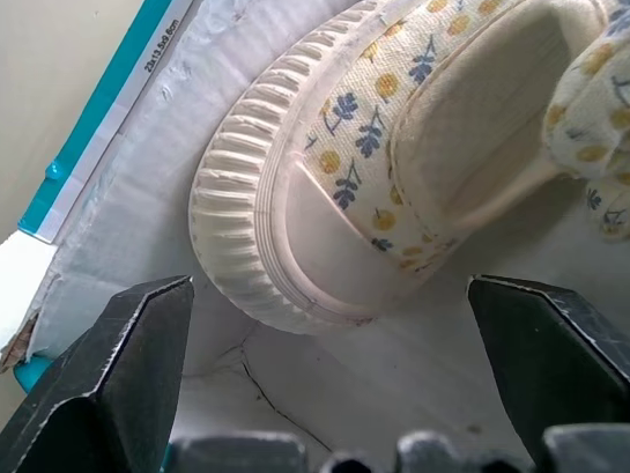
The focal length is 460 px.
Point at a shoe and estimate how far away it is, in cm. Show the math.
Pixel: (387, 138)
Endpoints: (324, 24), (483, 224)
Span in pixels = √((483 - 324)² + (224 - 24)²) = 256 px
Real span ≈ 6.3 cm
Depth = focal length · real span / span in pixels = 460 · 6.3 / 256 = 11.3 cm
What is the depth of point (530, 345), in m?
0.078
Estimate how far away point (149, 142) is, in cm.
11.9
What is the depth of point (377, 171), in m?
0.108
